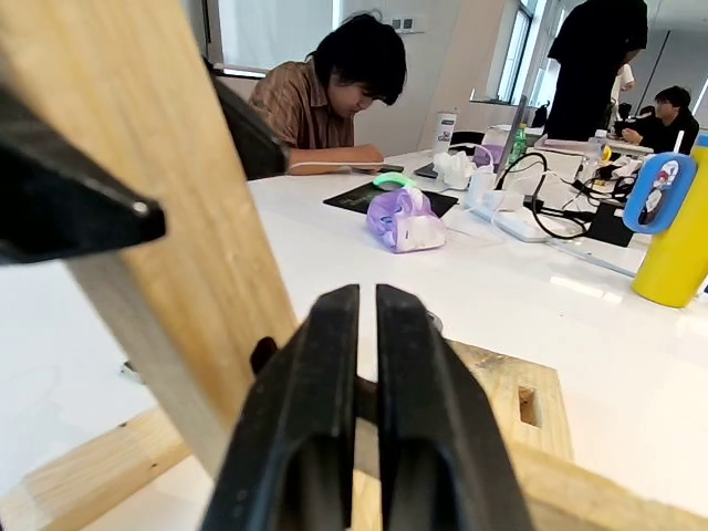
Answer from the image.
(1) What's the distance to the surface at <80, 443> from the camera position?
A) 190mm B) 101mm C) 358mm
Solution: A
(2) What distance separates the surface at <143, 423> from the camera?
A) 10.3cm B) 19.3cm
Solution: B
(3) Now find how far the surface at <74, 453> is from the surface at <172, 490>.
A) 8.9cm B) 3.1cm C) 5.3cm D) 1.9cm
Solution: C
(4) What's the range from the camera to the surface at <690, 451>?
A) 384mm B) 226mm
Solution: B
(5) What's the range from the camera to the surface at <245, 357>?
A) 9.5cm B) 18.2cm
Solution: A
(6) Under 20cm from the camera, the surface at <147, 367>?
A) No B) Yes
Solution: B
